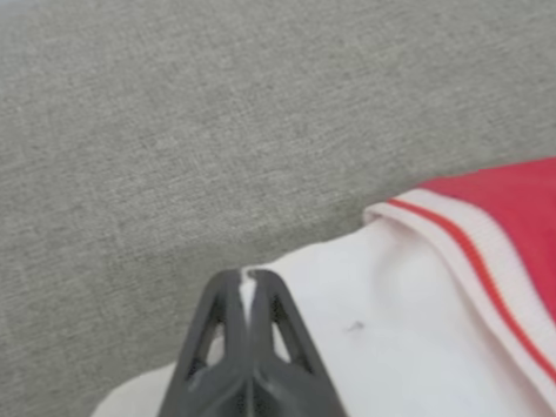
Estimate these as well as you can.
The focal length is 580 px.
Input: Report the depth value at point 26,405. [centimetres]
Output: About 16.1 centimetres.
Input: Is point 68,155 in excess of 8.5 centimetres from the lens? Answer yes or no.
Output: Yes.
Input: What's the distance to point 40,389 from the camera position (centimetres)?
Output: The camera is 16.3 centimetres from point 40,389.
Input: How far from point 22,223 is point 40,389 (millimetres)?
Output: Approximately 54 millimetres.
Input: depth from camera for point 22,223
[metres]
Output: It's about 0.187 metres away.
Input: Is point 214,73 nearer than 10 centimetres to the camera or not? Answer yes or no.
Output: No.
